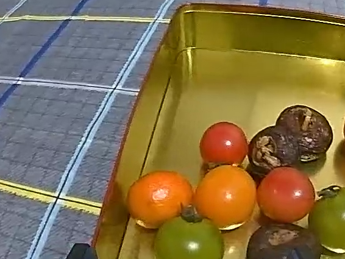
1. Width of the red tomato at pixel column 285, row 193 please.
~33 mm.
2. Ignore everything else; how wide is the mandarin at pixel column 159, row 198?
~37 mm.
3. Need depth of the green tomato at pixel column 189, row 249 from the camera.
~183 mm.
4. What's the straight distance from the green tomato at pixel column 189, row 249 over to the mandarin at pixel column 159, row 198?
~33 mm.
